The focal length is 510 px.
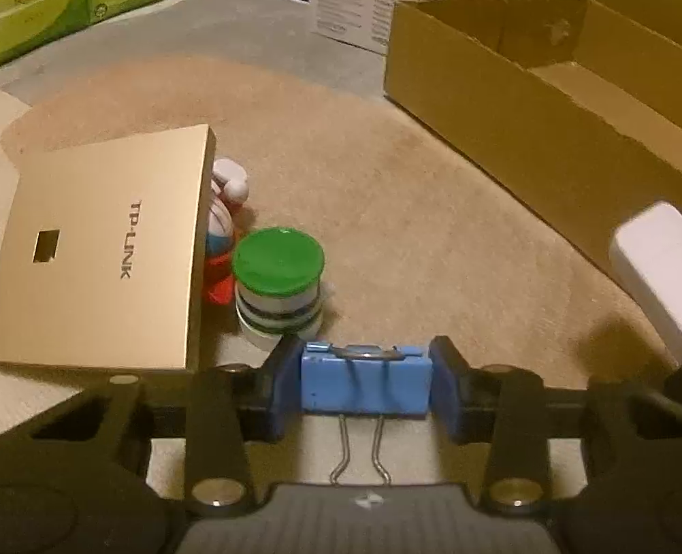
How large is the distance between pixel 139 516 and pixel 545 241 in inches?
8.40

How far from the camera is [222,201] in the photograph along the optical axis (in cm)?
19.2

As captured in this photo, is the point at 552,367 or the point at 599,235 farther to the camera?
the point at 599,235

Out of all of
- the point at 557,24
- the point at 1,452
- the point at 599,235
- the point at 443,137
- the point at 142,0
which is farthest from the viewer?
the point at 142,0

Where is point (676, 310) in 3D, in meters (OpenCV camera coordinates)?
(0.095, 0.012, 0.121)

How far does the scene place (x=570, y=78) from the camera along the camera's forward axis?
1.187 feet

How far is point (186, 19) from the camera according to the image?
0.408 m

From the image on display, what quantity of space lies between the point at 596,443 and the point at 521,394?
0.067 feet

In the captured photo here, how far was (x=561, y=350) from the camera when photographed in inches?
7.19

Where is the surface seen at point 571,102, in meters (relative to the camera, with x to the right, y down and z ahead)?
(0.098, -0.072, 0.190)

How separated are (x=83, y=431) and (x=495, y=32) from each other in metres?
0.351

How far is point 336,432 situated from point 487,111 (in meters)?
0.173

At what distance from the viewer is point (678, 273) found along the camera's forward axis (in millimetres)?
126

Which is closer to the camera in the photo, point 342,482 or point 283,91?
point 342,482

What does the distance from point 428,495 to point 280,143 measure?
234 mm

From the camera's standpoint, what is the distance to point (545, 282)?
207 mm

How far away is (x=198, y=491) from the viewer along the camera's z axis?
6.5cm

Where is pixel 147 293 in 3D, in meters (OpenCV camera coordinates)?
(-0.059, 0.006, 0.147)

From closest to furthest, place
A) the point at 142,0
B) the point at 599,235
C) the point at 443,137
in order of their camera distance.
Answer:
the point at 599,235 < the point at 443,137 < the point at 142,0

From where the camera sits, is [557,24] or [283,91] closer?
[283,91]

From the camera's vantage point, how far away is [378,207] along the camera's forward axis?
0.235m

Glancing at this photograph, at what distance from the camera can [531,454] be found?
0.230 feet

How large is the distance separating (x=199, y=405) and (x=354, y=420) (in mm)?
77
